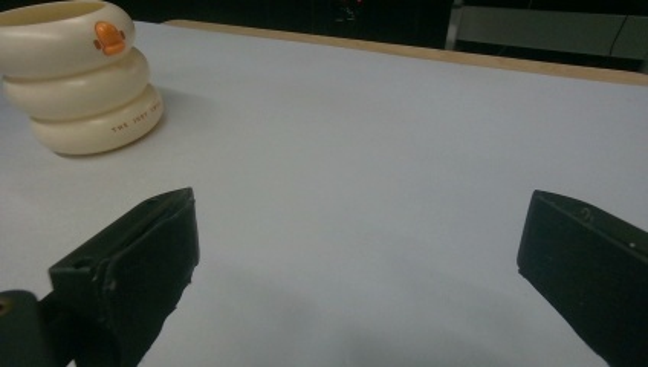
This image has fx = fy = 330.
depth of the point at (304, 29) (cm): 153.9
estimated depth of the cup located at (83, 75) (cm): 23.6
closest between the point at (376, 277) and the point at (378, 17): point at (376, 277)
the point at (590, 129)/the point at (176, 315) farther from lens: point at (590, 129)
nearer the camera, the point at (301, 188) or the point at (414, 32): point at (301, 188)
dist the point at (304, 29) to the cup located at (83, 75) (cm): 145.1
